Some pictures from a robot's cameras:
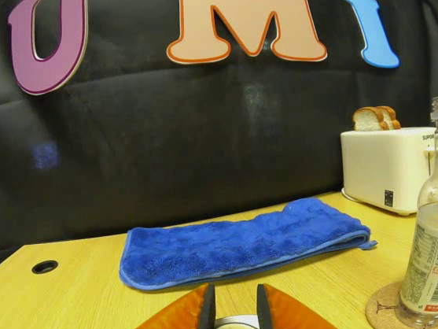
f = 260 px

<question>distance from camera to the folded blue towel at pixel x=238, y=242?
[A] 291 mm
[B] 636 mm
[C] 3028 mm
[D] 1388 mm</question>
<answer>[A] 291 mm</answer>
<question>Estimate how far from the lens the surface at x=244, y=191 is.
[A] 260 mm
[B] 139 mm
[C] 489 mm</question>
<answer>[C] 489 mm</answer>
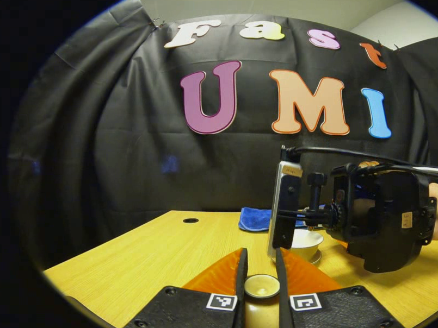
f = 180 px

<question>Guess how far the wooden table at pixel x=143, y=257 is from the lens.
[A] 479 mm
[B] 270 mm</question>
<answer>[B] 270 mm</answer>
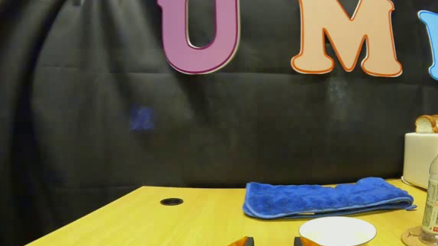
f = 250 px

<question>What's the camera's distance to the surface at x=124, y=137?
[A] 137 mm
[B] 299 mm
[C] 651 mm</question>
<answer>[C] 651 mm</answer>
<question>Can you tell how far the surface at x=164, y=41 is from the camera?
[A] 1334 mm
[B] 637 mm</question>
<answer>[B] 637 mm</answer>
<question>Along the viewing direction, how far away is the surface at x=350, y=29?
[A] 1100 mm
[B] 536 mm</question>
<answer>[B] 536 mm</answer>
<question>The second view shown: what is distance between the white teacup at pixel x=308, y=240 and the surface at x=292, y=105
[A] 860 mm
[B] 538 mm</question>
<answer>[B] 538 mm</answer>
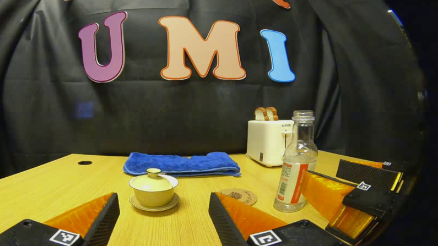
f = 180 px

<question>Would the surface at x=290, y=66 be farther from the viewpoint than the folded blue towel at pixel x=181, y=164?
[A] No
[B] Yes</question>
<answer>[B] Yes</answer>
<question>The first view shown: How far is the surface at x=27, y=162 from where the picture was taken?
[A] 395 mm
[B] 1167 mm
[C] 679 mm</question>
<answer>[A] 395 mm</answer>
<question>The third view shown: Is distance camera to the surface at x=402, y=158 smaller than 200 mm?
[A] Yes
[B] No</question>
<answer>[B] No</answer>
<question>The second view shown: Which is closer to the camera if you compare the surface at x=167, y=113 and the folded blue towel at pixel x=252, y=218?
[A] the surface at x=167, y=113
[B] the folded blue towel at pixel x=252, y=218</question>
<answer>[B] the folded blue towel at pixel x=252, y=218</answer>
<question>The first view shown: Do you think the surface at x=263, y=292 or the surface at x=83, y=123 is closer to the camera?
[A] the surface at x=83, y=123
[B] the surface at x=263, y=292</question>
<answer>[B] the surface at x=263, y=292</answer>
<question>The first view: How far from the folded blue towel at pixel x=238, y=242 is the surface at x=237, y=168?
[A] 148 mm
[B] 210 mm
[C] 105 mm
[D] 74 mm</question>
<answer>[B] 210 mm</answer>
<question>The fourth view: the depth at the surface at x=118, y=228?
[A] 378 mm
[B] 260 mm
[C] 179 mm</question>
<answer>[C] 179 mm</answer>
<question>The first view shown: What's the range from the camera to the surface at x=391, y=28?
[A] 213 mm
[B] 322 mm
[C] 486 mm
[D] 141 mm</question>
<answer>[C] 486 mm</answer>
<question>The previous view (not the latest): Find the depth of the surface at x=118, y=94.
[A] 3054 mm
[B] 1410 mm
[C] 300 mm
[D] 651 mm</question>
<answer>[D] 651 mm</answer>
